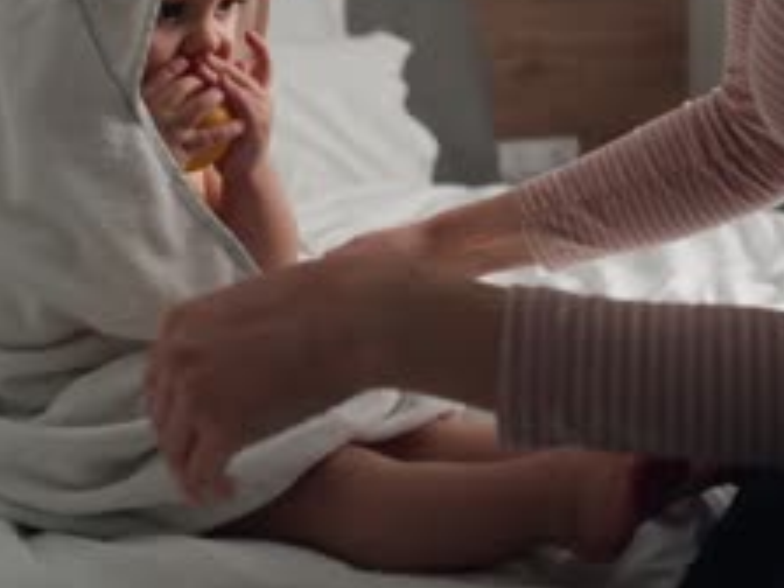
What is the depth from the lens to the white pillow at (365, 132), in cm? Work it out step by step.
Edge pixels: (355, 35), (355, 195)
Physical size across the view ≈ 26.6 cm
Size in pixels = 195 - 35 = 160 px
Focal length ≈ 1300 px
Distance from the camera = focal length * physical size / size in pixels = 1300 * 26.6 / 160 = 216.1 cm
